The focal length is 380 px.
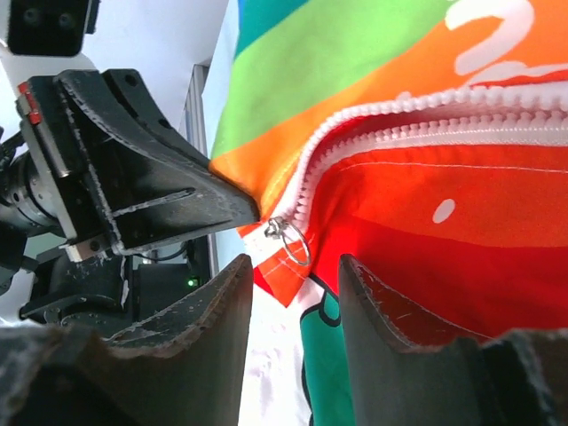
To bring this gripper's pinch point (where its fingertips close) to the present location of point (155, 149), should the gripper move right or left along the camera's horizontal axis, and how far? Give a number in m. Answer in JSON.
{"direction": "left", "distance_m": 0.068}

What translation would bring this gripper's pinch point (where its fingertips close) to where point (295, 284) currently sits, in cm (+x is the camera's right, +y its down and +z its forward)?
(0.2, 1.7, 3.7)

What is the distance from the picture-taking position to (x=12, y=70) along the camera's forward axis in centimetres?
20.0

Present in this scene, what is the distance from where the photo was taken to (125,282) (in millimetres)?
365

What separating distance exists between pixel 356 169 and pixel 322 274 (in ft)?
0.176

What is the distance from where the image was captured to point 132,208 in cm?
20.4

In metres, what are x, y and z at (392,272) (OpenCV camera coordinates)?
(0.038, 0.021, 0.131)

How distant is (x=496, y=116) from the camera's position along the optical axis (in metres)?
0.097

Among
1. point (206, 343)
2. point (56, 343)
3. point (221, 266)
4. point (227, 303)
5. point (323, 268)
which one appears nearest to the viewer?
point (56, 343)

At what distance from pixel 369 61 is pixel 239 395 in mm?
116

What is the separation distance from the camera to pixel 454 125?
0.109 meters

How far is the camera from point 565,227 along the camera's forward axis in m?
0.081

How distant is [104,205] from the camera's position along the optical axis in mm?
201

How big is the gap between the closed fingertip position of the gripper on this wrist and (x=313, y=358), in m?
0.050

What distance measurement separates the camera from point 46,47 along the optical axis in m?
0.209

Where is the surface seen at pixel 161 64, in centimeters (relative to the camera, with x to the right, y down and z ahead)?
(-16.8, -20.6, 53.2)

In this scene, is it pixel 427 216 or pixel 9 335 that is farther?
pixel 427 216

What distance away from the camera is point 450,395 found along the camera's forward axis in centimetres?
4.6

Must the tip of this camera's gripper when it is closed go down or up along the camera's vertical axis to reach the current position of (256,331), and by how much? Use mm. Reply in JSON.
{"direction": "down", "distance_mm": 59}

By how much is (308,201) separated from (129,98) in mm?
120

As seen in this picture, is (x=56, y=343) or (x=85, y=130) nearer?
(x=56, y=343)

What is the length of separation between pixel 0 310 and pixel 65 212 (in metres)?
0.209

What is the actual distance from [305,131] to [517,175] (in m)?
0.083

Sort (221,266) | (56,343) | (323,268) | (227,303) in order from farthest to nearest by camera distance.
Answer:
(221,266) → (323,268) → (227,303) → (56,343)

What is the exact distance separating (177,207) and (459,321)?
0.148 meters

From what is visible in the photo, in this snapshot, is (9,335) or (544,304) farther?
(544,304)

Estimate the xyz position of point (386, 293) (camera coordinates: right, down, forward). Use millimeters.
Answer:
(27, 21, 98)
